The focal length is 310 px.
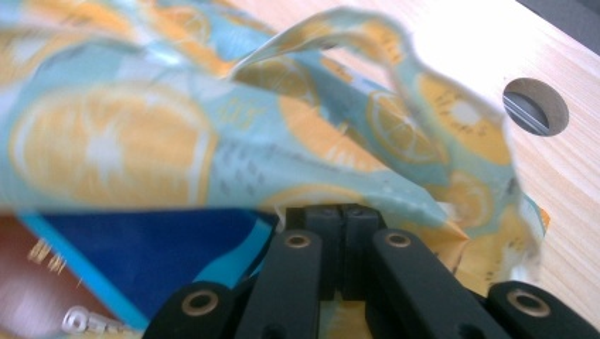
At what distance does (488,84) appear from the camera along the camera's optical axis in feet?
0.756

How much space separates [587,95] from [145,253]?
31.9cm

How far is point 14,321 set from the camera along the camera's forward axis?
0.105 meters

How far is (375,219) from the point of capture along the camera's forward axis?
0.080m

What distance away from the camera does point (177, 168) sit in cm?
9.1

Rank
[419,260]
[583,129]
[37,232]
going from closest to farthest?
[419,260], [37,232], [583,129]

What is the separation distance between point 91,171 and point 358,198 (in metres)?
0.079

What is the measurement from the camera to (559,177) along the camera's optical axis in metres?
0.210

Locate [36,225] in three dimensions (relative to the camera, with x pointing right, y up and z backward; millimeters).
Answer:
(-80, -17, -92)

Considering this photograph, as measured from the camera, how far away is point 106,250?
0.378 feet

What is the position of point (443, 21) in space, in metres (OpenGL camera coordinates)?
(0.116, 0.119, -0.247)

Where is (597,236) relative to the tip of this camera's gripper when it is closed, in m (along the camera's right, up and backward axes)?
(0.185, -0.037, -0.087)

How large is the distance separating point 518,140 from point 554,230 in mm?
64

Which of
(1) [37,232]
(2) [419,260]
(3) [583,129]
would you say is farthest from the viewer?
(3) [583,129]

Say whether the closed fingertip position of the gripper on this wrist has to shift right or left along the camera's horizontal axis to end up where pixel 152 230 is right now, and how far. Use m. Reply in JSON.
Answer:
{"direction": "left", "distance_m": 0.056}

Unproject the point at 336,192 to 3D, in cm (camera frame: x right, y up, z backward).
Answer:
(1.1, -0.7, -9.1)

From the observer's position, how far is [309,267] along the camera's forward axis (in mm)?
62

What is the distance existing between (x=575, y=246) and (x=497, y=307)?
200 millimetres

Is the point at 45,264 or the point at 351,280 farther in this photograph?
the point at 45,264

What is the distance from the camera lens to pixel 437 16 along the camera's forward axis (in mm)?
248

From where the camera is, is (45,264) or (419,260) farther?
(45,264)

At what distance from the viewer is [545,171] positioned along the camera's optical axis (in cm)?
21.0

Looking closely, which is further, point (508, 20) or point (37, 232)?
point (508, 20)

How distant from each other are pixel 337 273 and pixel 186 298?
40 mm

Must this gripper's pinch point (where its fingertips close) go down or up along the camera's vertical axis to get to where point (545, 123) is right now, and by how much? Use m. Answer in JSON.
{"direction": "up", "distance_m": 0.041}

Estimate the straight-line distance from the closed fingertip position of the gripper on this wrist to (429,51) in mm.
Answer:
180
